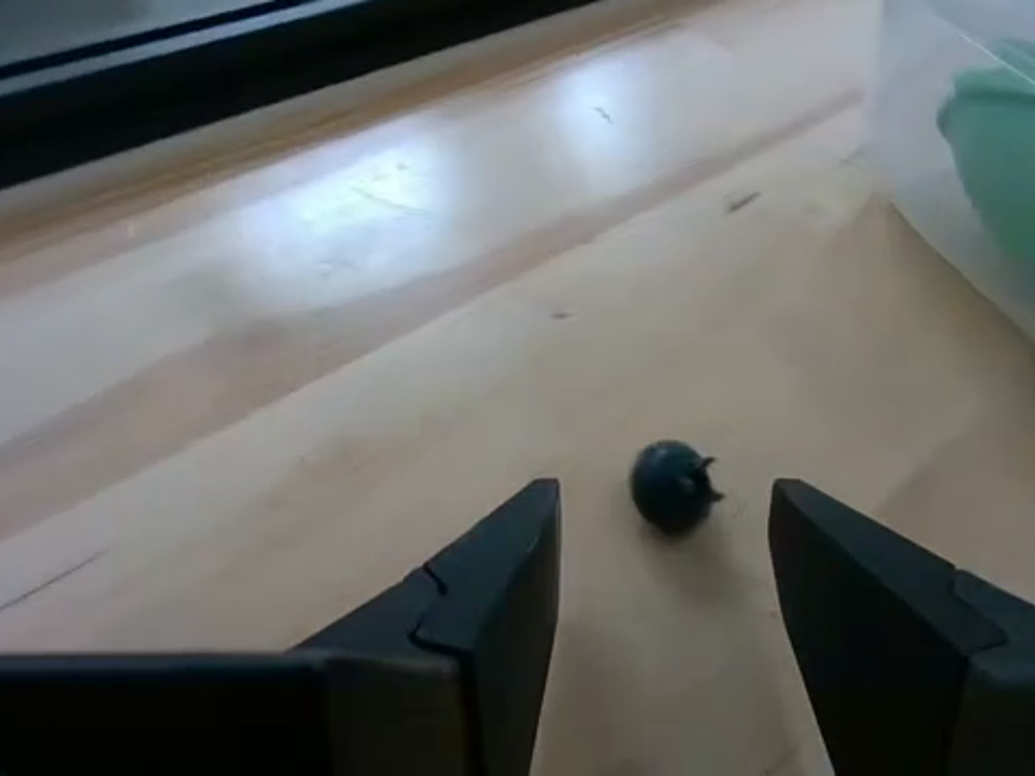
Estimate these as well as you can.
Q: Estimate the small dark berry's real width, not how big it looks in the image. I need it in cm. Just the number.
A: 1.6
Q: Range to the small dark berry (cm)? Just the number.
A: 12.2
